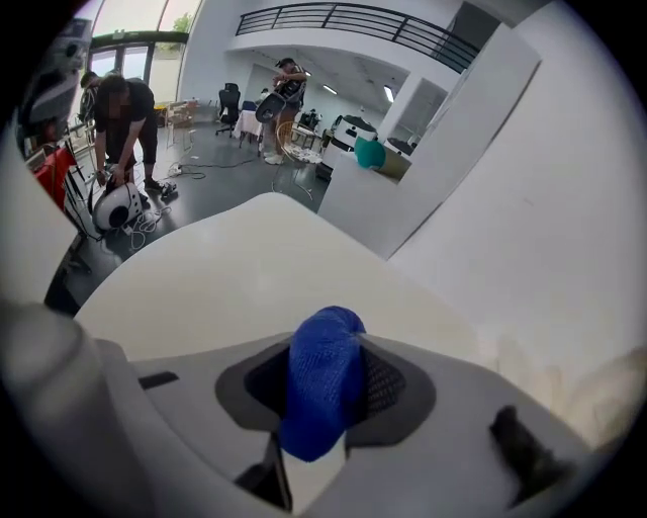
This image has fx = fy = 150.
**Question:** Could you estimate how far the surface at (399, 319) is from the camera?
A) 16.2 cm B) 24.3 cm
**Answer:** A)

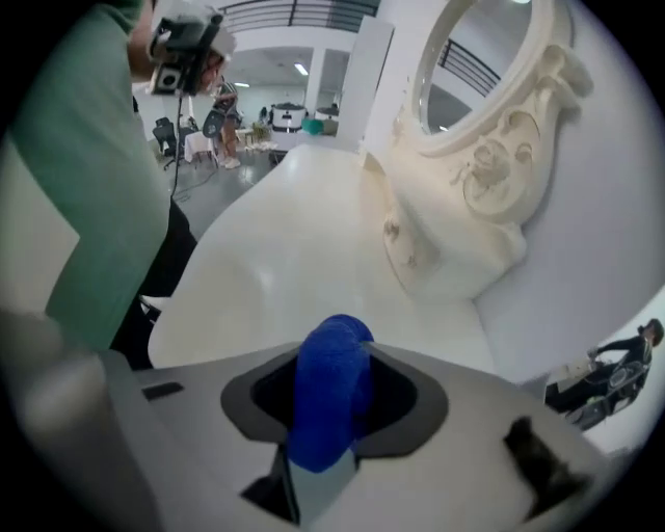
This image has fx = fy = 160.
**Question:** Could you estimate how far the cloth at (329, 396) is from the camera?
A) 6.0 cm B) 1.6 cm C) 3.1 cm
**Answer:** A)

